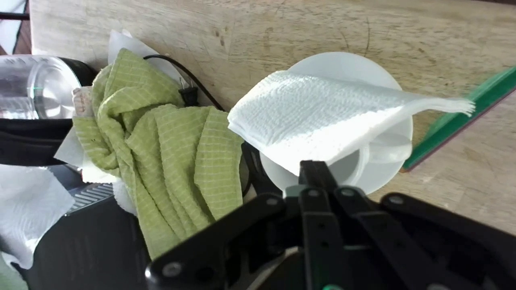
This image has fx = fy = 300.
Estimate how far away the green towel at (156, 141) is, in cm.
39.0
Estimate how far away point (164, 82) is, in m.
0.428
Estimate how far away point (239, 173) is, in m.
0.424
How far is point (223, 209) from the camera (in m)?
0.416
